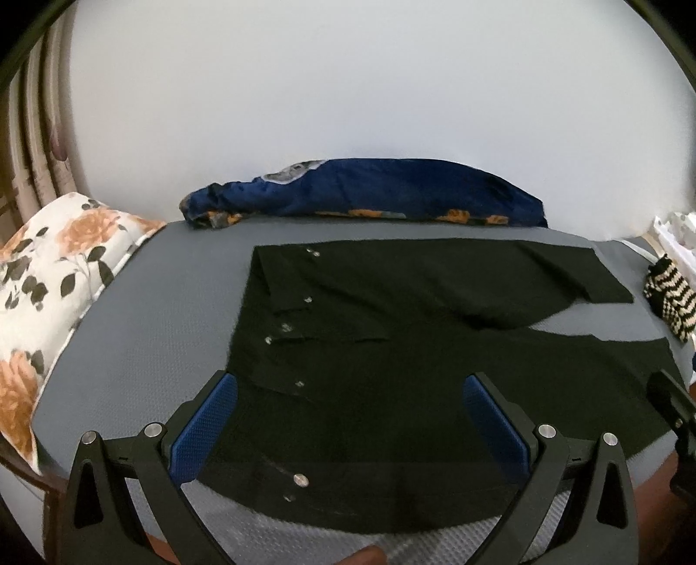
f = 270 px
- shallower of the spot at (395, 466) and the spot at (493, 107): the spot at (395, 466)
- the spot at (202, 312) depth value: 0.341 m
- lens-to-spot at (556, 352) distance: 0.253 m
- 3D distance between the spot at (266, 294) and the spot at (493, 107): 0.602 m
- measured depth of the spot at (266, 294): 0.339 m
- farther-by the spot at (493, 108) vs the spot at (384, 343): 0.157 m
- point-to-point distance the spot at (493, 108)–the spot at (556, 352): 0.519 m
